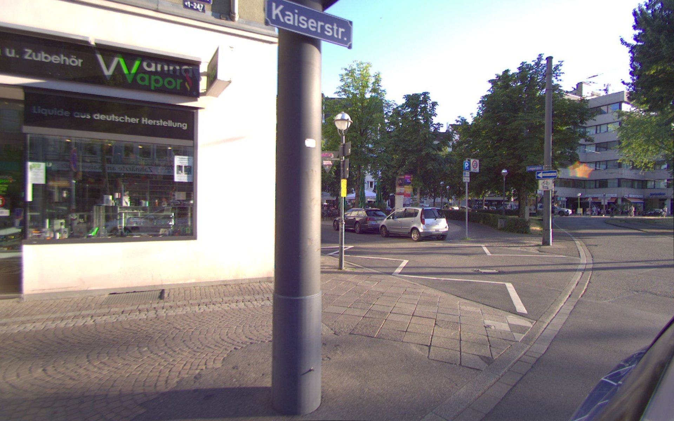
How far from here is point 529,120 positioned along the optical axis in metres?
21.7

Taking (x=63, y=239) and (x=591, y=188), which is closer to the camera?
(x=63, y=239)

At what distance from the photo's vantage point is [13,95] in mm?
5436

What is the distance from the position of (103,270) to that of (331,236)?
12.9 metres

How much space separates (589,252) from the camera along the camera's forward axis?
12.0 m

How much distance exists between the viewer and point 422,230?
1525cm

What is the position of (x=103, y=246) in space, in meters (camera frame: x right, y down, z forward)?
(-3.60, 0.60, 5.48)

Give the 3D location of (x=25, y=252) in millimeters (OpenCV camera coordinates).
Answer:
(-4402, 627, 4992)

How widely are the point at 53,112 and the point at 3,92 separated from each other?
2.84 ft

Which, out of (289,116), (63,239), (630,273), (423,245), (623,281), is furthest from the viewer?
(423,245)

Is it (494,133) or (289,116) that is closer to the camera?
(289,116)

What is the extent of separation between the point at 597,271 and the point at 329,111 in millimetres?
8843

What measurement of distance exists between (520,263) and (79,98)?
10403 mm

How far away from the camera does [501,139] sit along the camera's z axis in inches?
1048

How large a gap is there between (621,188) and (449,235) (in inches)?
3081

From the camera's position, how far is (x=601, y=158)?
251 ft

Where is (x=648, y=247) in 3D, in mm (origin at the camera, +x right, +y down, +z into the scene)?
(11829, 1474, 13065)

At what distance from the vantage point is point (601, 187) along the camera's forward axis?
7628cm

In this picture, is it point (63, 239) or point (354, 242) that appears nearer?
point (63, 239)

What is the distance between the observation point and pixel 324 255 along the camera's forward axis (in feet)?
35.4

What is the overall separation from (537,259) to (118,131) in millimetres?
10895

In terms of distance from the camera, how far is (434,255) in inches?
448

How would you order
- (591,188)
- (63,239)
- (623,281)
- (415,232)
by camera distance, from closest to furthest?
(63,239), (623,281), (415,232), (591,188)
